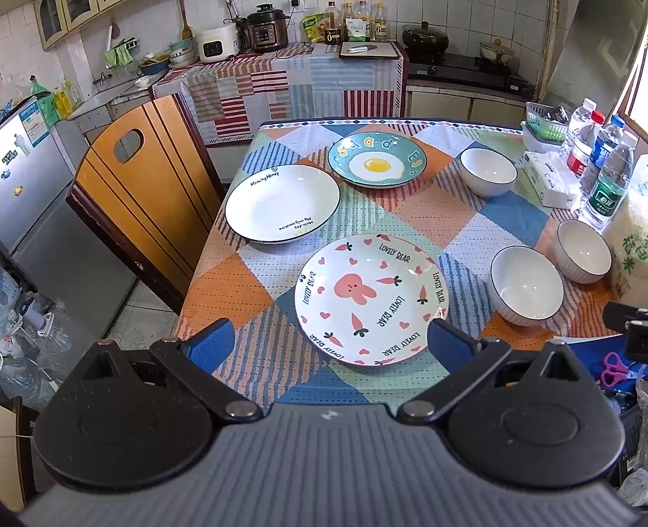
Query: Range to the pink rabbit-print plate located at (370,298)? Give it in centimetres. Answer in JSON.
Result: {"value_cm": 40.5}
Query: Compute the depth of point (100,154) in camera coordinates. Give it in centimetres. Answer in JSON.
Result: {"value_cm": 45.1}
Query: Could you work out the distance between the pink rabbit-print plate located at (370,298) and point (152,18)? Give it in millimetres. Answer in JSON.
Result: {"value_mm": 2170}
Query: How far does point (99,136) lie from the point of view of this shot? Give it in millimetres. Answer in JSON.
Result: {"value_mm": 448}
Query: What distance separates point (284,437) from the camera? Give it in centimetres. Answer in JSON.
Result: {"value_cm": 5.2}
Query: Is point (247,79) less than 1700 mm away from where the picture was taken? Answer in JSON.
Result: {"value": true}
